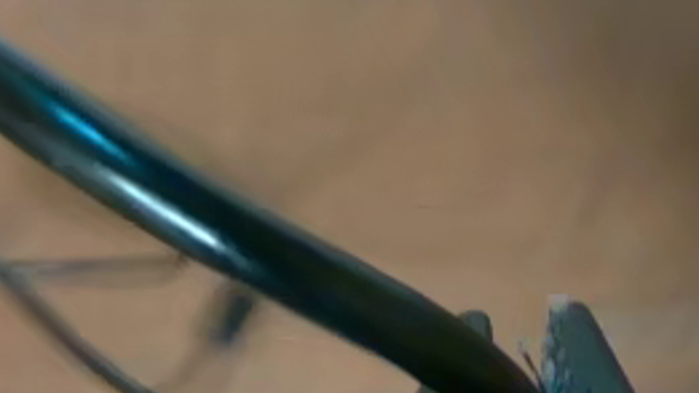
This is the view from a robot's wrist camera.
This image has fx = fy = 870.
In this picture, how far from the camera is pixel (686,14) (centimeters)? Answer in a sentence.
Its depth is about 34.5 cm.

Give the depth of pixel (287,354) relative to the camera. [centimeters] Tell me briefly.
Approximately 34.8 cm.

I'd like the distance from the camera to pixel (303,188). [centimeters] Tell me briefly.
About 36.2 cm from the camera.

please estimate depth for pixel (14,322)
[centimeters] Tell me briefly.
37.3 cm or so.

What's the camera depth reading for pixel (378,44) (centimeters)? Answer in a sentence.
That's 37.0 cm.

